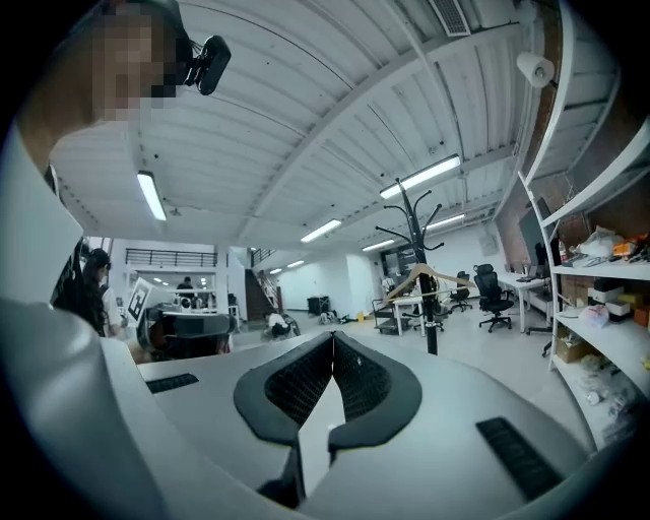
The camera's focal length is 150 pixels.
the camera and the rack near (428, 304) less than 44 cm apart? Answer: No.
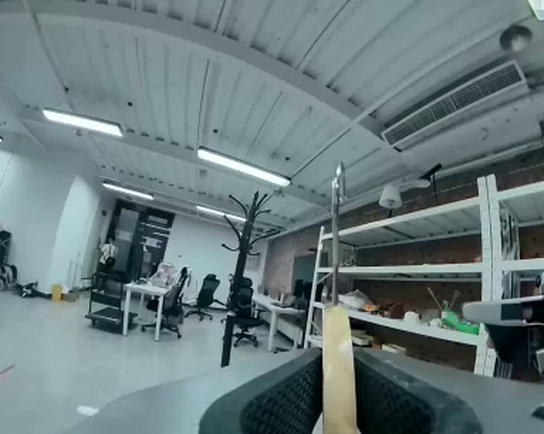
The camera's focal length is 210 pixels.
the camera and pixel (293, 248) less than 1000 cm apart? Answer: Yes.
